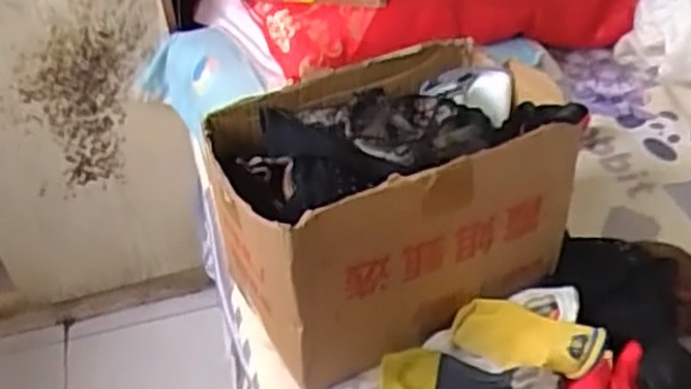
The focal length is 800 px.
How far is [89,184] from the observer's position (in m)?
1.21

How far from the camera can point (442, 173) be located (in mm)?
669

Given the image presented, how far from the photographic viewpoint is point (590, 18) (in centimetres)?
112.3

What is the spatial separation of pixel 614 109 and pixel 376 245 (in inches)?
21.80

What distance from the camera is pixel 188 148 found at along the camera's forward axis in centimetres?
118.1

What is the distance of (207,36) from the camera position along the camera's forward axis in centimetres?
109.8

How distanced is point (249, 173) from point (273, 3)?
1.147ft

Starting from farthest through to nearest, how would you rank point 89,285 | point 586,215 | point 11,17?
1. point 89,285
2. point 11,17
3. point 586,215

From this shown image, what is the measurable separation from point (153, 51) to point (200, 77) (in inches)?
4.64

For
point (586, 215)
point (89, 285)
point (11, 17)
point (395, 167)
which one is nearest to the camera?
point (395, 167)

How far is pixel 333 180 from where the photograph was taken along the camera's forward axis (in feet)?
2.28

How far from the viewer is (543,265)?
2.682 feet

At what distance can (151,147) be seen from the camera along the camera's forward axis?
1.19 meters

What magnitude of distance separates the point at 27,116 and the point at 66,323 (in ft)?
1.41

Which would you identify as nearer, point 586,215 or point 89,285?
point 586,215

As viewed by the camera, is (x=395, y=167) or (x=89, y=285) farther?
(x=89, y=285)

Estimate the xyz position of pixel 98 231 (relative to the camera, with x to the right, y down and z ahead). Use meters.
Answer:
(-0.393, 0.059, 1.257)

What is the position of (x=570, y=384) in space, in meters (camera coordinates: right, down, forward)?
(0.192, 0.162, 0.694)

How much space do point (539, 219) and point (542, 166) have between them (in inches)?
2.32

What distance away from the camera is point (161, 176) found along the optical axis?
4.030 feet

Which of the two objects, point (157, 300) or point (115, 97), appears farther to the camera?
point (157, 300)

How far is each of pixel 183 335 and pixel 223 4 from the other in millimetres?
603

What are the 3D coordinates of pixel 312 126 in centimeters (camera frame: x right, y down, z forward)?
(-3.0, -6.2, 73.3)
